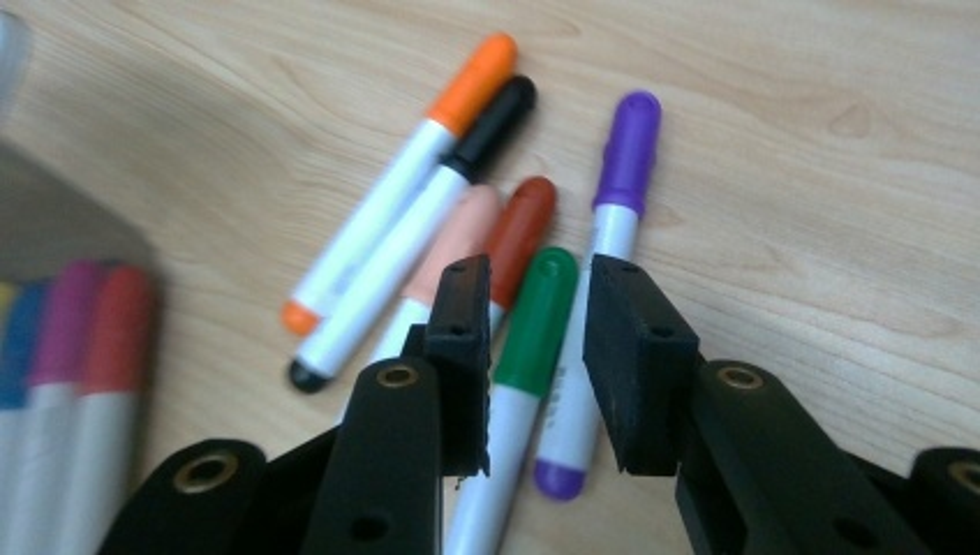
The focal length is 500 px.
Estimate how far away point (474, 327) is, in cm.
8.0
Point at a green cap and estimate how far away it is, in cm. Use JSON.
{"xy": [539, 317], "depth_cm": 15.3}
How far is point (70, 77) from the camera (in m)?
0.250
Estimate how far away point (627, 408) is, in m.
0.078
